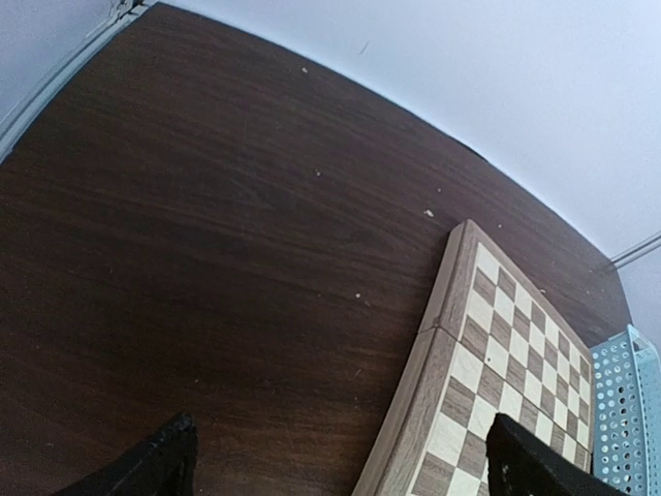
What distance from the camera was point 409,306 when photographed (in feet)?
0.893

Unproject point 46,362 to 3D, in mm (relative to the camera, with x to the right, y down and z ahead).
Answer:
(-151, 53, 130)

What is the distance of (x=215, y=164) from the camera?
0.783 ft

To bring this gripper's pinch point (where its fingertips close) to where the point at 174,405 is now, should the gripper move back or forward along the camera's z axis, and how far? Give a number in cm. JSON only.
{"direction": "forward", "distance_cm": 6.4}

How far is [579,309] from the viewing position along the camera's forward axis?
1.509 ft

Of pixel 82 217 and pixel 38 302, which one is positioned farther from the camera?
pixel 82 217

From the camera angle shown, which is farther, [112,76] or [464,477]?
[112,76]

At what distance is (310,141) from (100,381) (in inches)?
9.93

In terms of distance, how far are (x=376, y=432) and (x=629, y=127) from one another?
62.7 centimetres

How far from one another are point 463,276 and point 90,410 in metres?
0.283

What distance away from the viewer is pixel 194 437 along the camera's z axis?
94mm

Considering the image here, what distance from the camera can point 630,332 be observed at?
13.67 inches

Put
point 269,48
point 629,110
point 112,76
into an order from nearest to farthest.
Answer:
point 112,76 < point 269,48 < point 629,110

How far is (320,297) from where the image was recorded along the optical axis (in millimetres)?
235

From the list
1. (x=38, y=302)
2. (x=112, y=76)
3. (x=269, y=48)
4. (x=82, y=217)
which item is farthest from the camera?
(x=269, y=48)

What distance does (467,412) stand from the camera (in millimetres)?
220

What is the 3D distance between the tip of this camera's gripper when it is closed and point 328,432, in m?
0.113

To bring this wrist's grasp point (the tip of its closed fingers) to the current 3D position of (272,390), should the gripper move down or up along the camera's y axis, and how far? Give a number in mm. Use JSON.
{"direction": "down", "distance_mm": 23}

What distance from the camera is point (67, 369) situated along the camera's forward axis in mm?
135

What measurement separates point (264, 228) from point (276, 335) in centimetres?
7.5

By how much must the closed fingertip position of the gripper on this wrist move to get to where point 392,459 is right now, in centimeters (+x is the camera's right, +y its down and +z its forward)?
(3.0, 6.4, 8.5)

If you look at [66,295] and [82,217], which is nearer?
[66,295]

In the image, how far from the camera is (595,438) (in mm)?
331

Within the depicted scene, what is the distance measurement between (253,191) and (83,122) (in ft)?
0.475

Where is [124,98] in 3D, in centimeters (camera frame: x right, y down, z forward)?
(-17.2, -12.7, 22.1)

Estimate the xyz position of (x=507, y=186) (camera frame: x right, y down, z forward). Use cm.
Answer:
(26.3, -11.2, 49.6)

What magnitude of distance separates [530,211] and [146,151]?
1.746ft
